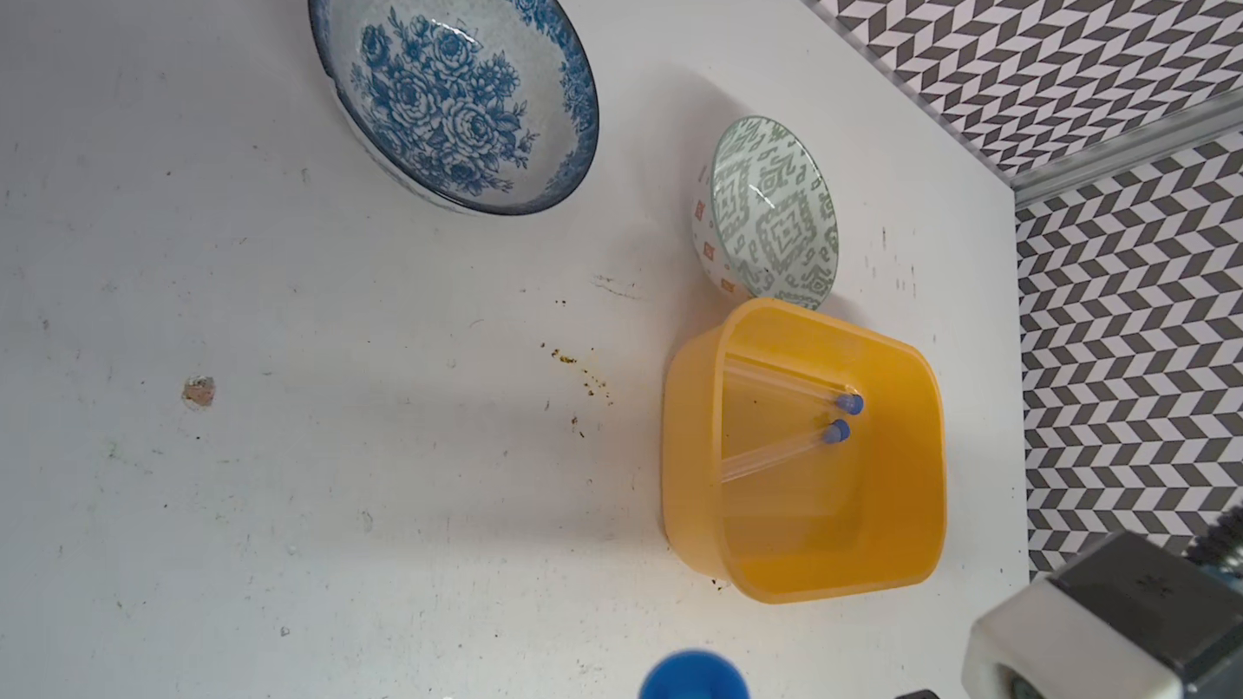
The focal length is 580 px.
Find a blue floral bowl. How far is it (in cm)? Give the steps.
Location: (454, 60)
Opposite edges: (346, 111), (559, 5)
Size in the image = sqrt((559 - 346)^2 + (111 - 5)^2) = 238 px
Real size ≈ 11.0 cm
Depth = focal length * real size / size in the image = 580 * 11.0 / 238 = 26.8 cm
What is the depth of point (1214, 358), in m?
0.643
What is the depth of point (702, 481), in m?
0.322
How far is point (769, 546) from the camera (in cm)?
42.6
